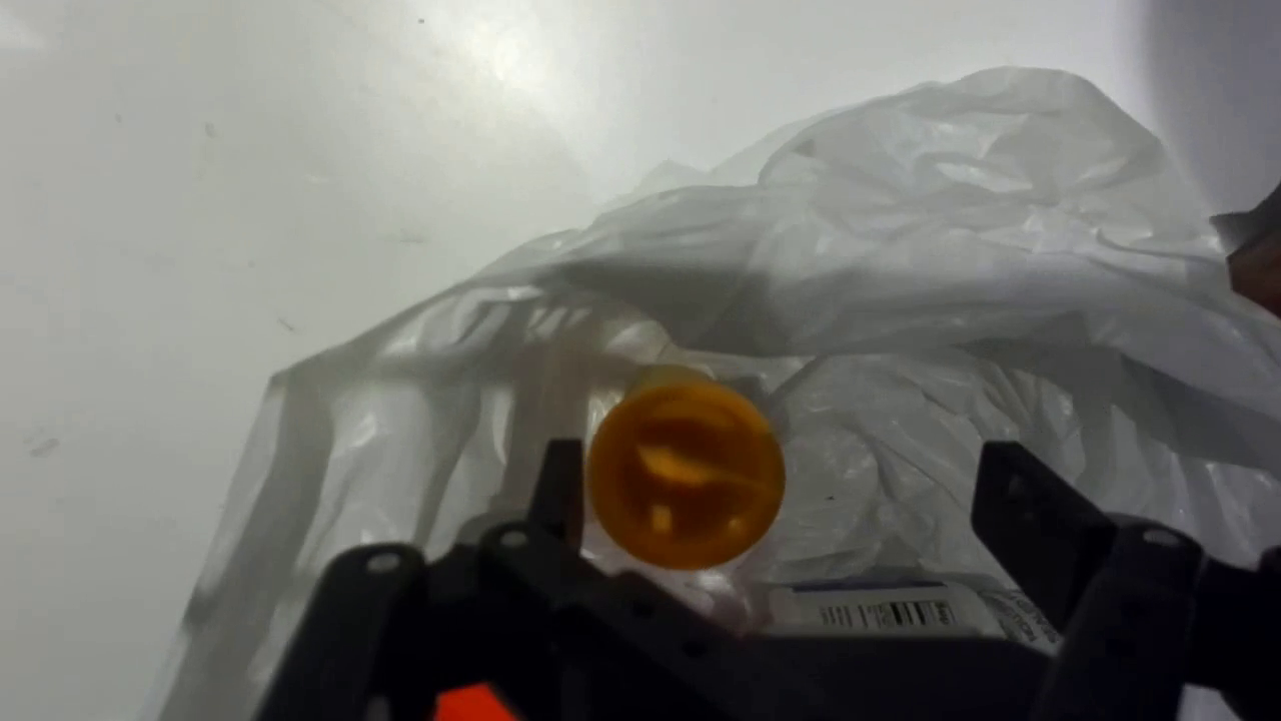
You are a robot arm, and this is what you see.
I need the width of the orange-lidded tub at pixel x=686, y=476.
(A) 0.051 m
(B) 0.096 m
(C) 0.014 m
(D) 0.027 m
(A)
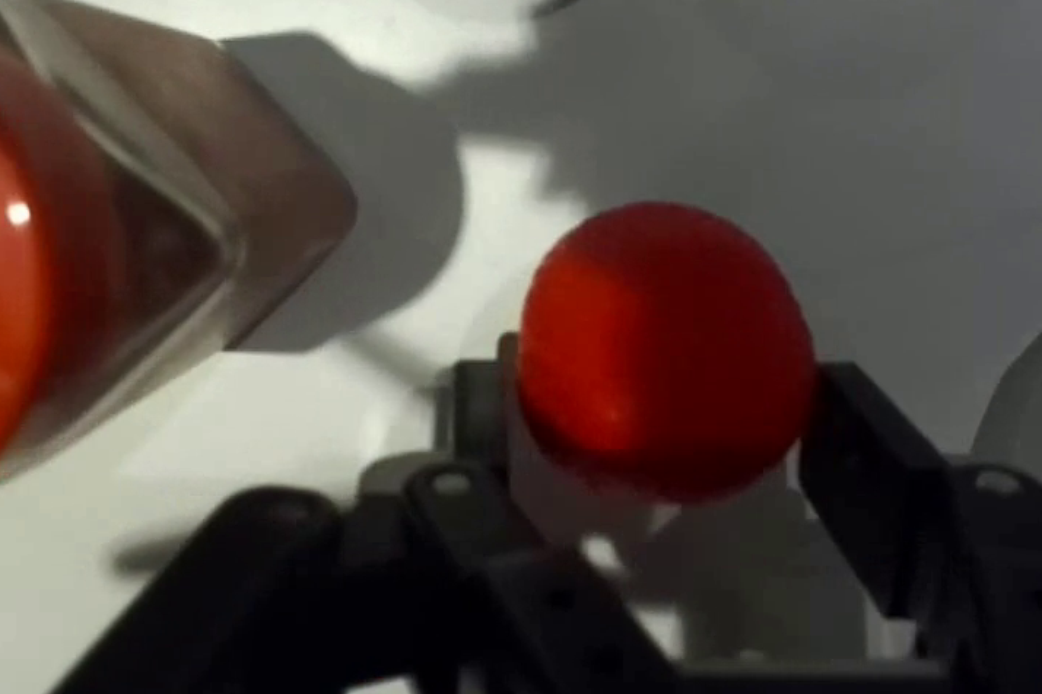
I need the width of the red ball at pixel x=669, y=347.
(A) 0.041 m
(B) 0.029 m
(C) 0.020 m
(A)
